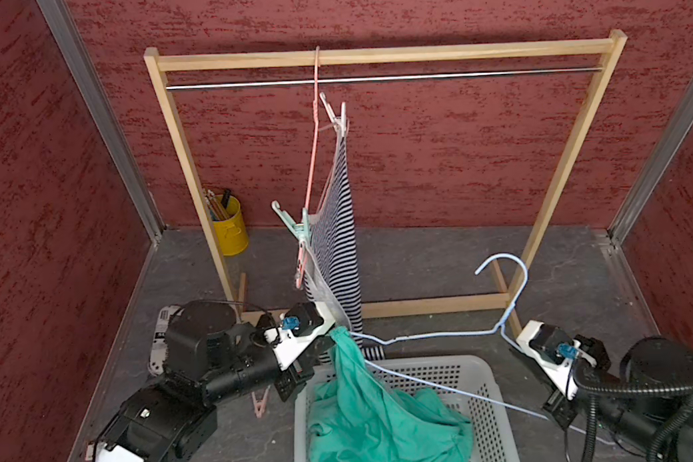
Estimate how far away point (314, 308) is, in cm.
55.1
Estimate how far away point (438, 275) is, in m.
1.147
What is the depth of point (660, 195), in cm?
110.4
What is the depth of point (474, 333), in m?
0.600
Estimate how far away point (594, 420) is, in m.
0.509
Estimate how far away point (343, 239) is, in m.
0.905
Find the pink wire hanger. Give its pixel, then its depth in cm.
(300, 267), 59.5 cm
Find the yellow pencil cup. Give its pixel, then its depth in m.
(232, 240), 1.123 m
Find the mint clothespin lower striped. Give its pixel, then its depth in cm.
(302, 231), 60.7 cm
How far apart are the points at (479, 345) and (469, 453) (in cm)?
24.3
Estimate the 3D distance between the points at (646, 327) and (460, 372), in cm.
50.2
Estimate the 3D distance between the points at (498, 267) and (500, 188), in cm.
19.0
